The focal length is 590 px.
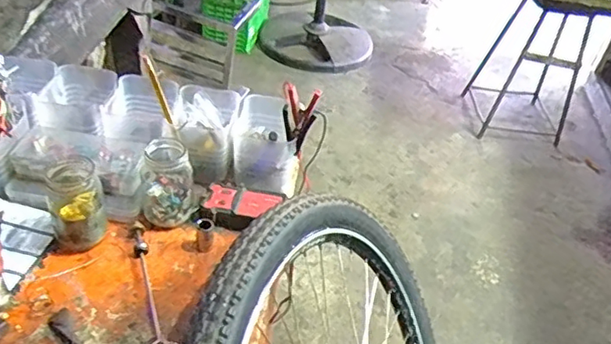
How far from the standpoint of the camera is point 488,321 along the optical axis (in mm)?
1295

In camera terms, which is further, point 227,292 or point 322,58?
point 322,58

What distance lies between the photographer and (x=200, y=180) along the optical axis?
0.82m

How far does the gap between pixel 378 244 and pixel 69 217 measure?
439mm

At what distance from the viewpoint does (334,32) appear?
6.928 ft

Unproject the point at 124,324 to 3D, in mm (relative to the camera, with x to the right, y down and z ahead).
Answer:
(-196, 166, 638)

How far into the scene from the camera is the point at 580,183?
1695mm

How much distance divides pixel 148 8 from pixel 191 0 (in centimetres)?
104.3

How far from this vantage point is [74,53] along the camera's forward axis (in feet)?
3.48

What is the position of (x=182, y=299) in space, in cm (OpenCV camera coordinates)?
(-14.0, 14.5, 66.9)

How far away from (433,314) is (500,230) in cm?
36.2

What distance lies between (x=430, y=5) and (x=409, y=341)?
6.146ft

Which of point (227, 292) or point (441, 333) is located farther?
point (441, 333)

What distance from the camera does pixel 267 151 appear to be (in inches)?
31.18

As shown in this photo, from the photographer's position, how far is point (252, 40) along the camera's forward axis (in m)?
2.04

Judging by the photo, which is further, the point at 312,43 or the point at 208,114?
the point at 312,43

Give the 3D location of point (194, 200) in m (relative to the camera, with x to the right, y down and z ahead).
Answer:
(-0.146, 0.038, 0.779)

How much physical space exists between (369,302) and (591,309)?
0.75 meters

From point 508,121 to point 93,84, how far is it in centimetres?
142.9

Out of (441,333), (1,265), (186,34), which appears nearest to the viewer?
(1,265)

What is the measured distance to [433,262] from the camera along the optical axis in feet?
4.59

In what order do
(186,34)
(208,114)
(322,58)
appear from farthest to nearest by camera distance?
(322,58), (186,34), (208,114)

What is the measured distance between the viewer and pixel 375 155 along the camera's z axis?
169.8 cm
